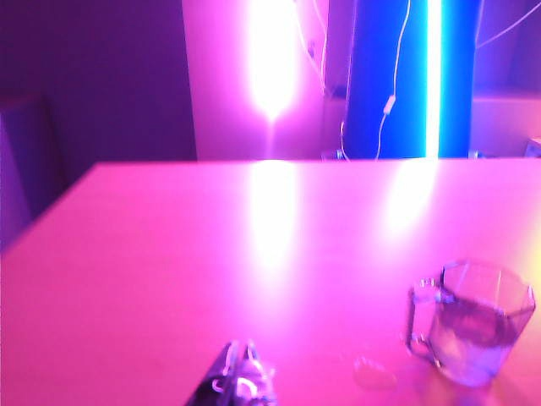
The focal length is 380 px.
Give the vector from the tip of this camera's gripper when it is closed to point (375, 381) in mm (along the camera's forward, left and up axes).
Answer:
(283, -105, -136)

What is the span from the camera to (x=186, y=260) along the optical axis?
22.12 inches

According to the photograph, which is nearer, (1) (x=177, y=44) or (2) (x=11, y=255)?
(2) (x=11, y=255)

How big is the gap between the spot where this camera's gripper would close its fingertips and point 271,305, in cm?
39.0

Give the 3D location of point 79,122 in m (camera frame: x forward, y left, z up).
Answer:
(1.863, 0.959, 0.395)

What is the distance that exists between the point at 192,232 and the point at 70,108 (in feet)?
5.07

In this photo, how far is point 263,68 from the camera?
1391mm

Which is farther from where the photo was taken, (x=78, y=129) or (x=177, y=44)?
(x=78, y=129)

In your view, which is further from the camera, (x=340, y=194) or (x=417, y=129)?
(x=417, y=129)

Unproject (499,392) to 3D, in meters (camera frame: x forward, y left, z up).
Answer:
(0.369, -0.213, -0.181)

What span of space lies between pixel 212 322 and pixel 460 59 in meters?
1.20

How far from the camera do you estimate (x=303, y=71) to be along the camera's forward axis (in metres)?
1.41

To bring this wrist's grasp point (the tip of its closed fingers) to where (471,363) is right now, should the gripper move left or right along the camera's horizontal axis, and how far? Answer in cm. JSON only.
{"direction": "right", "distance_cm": 18.9}

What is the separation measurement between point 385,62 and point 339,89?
0.688ft

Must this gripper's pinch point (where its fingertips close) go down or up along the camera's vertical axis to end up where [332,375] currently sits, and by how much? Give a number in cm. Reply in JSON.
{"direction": "down", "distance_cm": 13.3}

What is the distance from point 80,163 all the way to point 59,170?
0.10 metres

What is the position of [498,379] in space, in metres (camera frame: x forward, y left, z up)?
(0.382, -0.219, -0.174)

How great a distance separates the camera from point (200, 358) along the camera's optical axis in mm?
403

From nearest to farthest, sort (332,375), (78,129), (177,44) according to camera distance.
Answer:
(332,375) → (177,44) → (78,129)

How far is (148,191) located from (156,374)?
0.46m

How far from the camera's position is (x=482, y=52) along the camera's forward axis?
5.378 feet

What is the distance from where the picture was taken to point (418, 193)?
2.556 ft

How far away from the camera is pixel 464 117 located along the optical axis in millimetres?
1301

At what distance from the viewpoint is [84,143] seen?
1909mm

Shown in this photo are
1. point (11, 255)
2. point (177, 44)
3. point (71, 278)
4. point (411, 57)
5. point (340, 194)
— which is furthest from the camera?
point (177, 44)

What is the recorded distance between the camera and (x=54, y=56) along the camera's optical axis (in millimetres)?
1726

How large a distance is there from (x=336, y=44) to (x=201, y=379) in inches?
50.65
